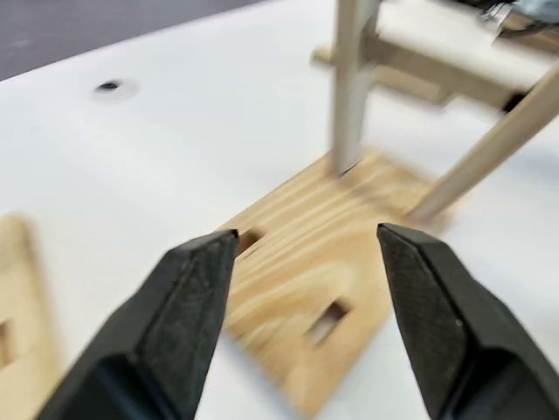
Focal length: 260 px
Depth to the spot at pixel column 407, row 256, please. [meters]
0.075 m
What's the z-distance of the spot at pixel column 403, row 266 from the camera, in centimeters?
7.7 cm
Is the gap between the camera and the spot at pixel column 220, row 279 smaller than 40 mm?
No
